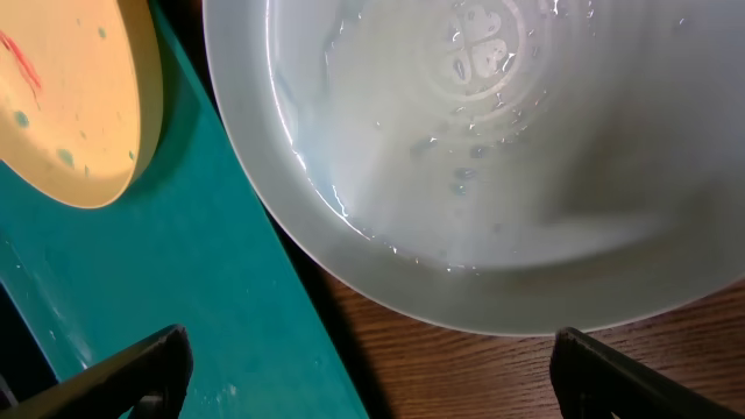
How big is the sideways gap from the hand to the plate located at column 82, row 82, and which way? (Unit: inches)
Answer: left: 6
I need the approach-axis distance from the fingertips to the plate located at column 82, row 82. (Unit: inches) Number only.
Answer: 5
Teleop check — nudging the hand 10 inches forward, would it still be short of the turquoise tray located at column 146, row 263?
Answer: No.
Left or right: where is the turquoise tray located at column 146, row 263 relative to the jaws?
Answer: left
